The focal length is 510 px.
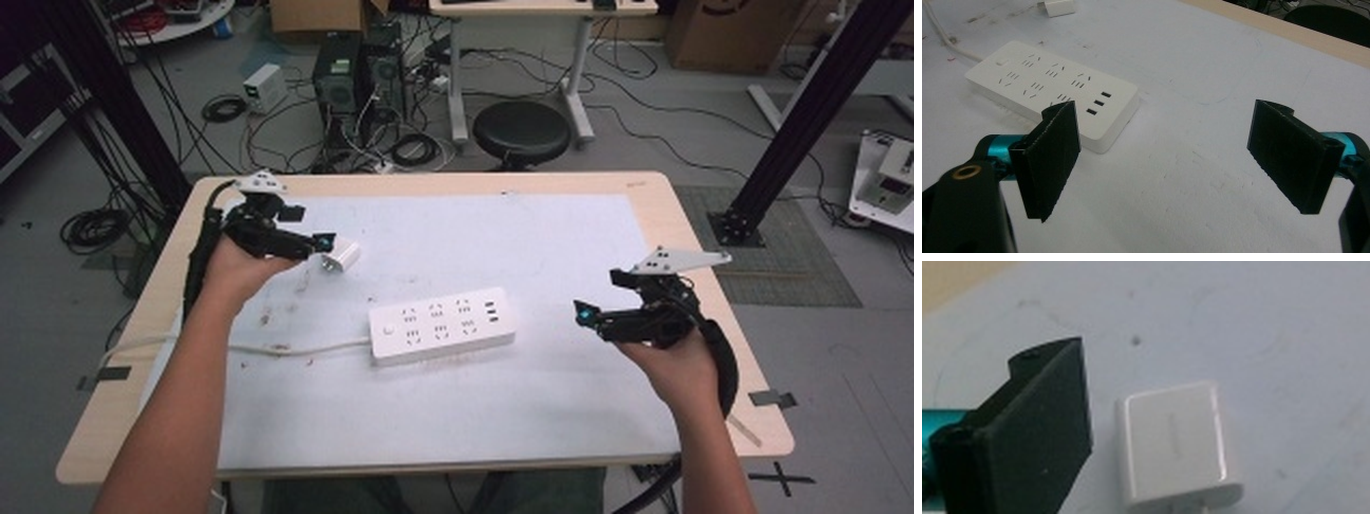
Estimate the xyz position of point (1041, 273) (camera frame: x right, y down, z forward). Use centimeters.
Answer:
(-5.8, -6.6, 30.1)

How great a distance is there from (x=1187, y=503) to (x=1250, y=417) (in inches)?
2.21

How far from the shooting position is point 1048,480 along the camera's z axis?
90 millimetres

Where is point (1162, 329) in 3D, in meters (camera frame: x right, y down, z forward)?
(0.010, -0.031, 0.270)

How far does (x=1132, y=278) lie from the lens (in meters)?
0.29

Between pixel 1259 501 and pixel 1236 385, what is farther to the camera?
pixel 1236 385

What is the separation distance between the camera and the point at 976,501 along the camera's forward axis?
7.4cm

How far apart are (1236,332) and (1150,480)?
0.333 feet

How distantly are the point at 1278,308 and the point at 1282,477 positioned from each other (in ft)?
0.32

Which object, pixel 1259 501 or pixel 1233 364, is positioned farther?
pixel 1233 364

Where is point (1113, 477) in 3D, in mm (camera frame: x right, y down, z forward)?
(-13, 40, 231)

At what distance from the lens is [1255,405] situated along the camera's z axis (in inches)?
9.43

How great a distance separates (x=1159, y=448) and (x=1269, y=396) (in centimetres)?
6.7

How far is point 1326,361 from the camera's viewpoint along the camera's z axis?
0.25 metres

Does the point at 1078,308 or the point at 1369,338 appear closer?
the point at 1369,338

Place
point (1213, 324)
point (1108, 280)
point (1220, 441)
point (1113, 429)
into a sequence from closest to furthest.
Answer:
point (1220, 441), point (1113, 429), point (1213, 324), point (1108, 280)

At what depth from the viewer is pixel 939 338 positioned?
0.28 m

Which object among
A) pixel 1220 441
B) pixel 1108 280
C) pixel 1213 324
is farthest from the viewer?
pixel 1108 280

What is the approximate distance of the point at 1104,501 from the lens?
8.89 inches

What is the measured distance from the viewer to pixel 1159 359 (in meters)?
0.26

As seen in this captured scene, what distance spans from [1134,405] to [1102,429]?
32mm

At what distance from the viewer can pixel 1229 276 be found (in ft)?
0.94

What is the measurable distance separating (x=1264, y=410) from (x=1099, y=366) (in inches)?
3.38
